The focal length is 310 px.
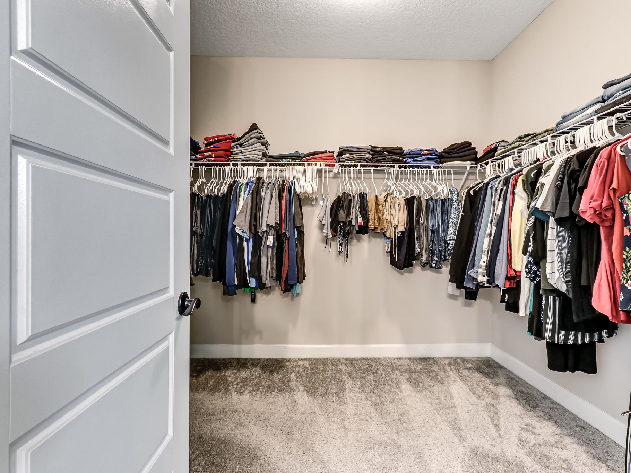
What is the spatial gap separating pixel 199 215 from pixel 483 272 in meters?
2.20

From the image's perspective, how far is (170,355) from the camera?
0.90 m

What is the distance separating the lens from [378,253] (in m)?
2.86

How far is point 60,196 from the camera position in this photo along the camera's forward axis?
50 centimetres

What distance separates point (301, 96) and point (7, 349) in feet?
9.51

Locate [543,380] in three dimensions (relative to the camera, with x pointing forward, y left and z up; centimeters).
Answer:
(216, -165, -104)

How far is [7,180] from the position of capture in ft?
1.32

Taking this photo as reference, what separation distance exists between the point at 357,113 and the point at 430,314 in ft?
6.69

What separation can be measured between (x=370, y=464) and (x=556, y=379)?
1503 mm

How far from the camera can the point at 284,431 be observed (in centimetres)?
177

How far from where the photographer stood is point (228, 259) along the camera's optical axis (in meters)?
2.46

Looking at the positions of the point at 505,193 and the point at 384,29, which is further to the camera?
the point at 384,29

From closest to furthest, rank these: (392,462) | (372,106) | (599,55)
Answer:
1. (392,462)
2. (599,55)
3. (372,106)

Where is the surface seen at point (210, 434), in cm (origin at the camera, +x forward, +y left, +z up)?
(175, 59, -112)

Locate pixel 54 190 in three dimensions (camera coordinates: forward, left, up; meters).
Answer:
(0.49, 0.41, 0.07)

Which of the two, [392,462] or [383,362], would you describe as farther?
[383,362]

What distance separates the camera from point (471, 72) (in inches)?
114

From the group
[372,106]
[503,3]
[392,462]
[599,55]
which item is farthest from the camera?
[372,106]

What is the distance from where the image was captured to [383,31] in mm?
2519

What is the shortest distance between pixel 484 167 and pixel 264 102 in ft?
6.82

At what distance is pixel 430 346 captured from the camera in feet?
9.36

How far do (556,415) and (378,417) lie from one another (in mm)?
1135

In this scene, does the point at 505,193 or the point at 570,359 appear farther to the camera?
the point at 505,193
